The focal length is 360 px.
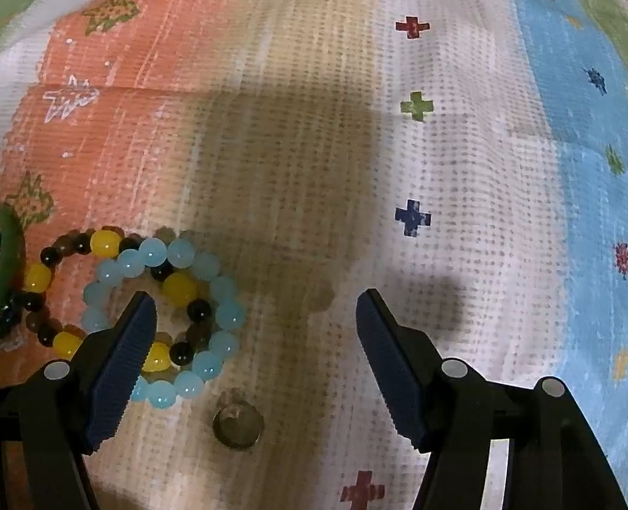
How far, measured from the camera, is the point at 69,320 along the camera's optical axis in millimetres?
133

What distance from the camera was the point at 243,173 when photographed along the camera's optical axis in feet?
0.502

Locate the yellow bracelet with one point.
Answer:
(103, 242)

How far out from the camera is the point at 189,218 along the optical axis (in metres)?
0.147

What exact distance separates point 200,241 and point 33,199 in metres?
0.099

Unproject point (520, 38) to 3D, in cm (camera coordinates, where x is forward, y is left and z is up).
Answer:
(17.7, -14.1, 13.2)

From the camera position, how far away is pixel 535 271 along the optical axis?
14.6 cm

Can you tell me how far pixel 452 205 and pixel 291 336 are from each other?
3.47 inches

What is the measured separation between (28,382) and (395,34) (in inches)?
8.76

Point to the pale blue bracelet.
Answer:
(199, 260)

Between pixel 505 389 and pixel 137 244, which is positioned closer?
pixel 505 389

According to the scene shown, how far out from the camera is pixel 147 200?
14.8cm

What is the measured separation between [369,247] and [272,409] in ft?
0.246

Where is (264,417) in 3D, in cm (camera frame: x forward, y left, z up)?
(13.0, 1.7, -6.3)

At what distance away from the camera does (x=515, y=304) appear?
0.143 meters

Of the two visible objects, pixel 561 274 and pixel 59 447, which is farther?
pixel 561 274

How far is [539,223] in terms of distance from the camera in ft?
0.493

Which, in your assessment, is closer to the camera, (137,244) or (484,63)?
(137,244)

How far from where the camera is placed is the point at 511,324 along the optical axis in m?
0.141
